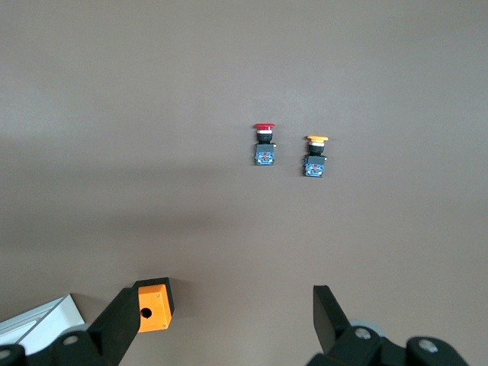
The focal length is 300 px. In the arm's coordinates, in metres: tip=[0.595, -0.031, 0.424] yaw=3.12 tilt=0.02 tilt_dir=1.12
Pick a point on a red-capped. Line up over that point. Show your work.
Red-capped: at (261, 126)
Going straight down, the gripper lands at: (240, 185)
Error right in the image ≈ 0.043 m
Error up in the image ≈ 0.113 m
Image right, in the arm's axes = (cos(yaw), sin(yaw)) = (cos(3.12), sin(3.12)) = (-1.000, 0.022)
Image up, in the arm's axes = (-sin(yaw), cos(yaw)) = (-0.022, -1.000)
Move = error right * image right + error up * image up = 0.043 * (-1.000, 0.022) + 0.113 * (-0.022, -1.000) = (-0.045, -0.112) m
New position = tip + move = (0.595, -0.031) + (-0.045, -0.112) = (0.550, -0.143) m
Distance to move = sqrt((-0.045)^2 + (-0.112)^2) = 0.121 m
Lined up before moving (within 0.02 m)? 0.121 >= 0.02, so no
